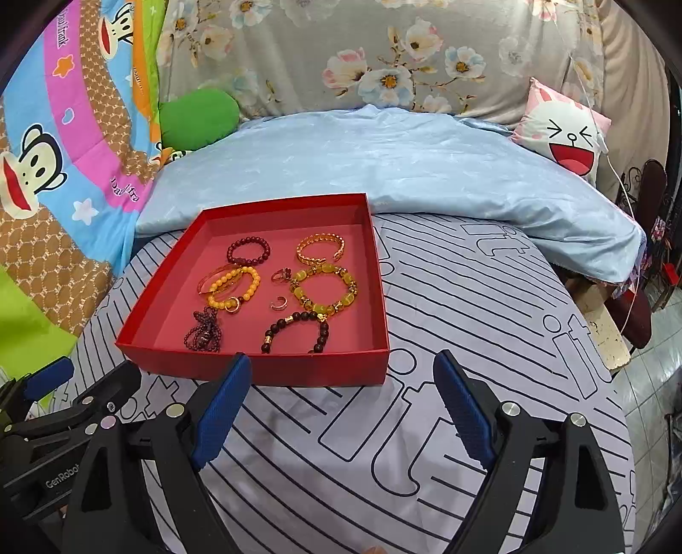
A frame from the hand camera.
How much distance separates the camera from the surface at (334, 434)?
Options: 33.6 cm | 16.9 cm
16.9 cm
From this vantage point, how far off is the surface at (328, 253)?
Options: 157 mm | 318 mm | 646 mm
318 mm
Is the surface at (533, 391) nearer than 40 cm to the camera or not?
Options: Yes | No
Yes
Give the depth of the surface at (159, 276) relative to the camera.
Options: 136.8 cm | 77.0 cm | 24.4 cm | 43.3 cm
24.4 cm
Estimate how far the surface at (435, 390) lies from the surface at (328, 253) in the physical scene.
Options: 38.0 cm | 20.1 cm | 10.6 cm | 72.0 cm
20.1 cm
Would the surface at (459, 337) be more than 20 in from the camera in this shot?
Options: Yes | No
No
